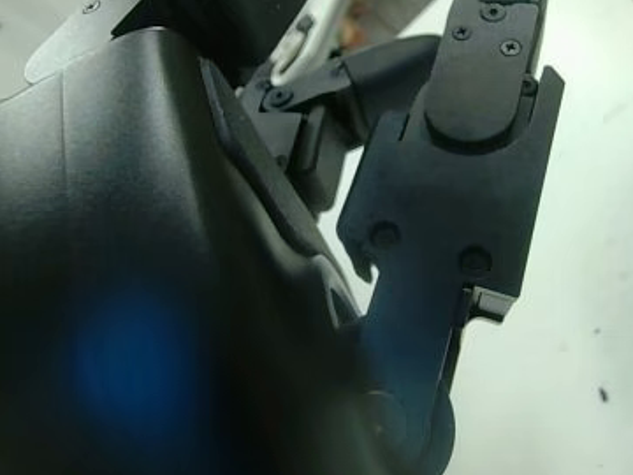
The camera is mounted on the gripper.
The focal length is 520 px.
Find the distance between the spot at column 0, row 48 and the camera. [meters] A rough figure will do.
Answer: Its depth is about 1.79 meters.
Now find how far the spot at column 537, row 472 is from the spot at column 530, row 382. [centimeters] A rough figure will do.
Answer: It's about 3 centimeters.
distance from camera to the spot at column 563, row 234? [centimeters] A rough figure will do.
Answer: It's about 23 centimeters away.
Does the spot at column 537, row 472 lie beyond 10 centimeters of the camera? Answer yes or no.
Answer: Yes
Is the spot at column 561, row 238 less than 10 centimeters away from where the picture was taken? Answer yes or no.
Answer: No
